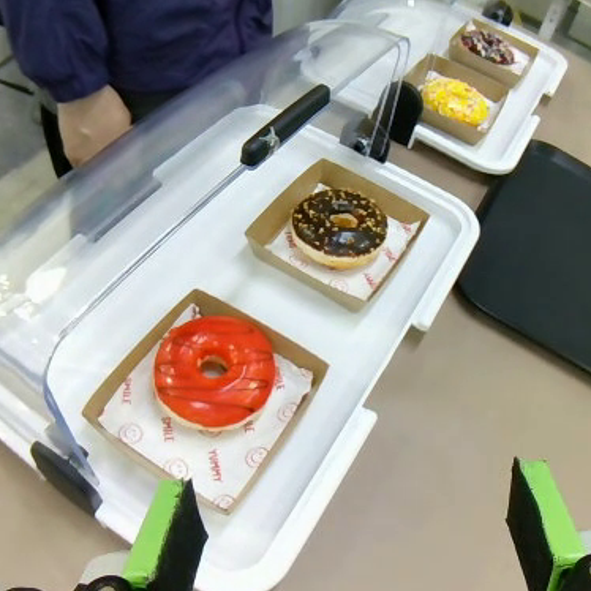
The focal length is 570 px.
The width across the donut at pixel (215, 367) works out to 9.1 centimetres.
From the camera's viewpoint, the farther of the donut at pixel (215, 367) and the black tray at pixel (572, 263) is the black tray.
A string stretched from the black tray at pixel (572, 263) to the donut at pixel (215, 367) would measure 42.6 centimetres.
